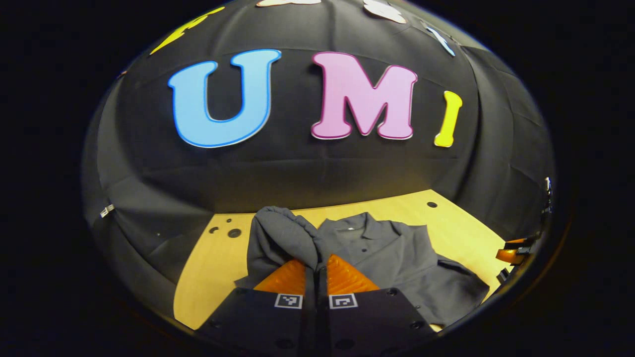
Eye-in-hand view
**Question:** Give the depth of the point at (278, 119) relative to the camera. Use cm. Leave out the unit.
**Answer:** 38.1

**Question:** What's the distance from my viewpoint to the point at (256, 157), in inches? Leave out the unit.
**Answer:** 17.0

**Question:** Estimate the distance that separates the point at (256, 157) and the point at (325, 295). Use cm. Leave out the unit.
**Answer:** 43.2

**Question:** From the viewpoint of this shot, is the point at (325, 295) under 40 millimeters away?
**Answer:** no

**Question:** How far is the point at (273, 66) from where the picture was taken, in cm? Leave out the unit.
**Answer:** 29.6

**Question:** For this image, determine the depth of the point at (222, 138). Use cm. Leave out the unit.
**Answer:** 36.3

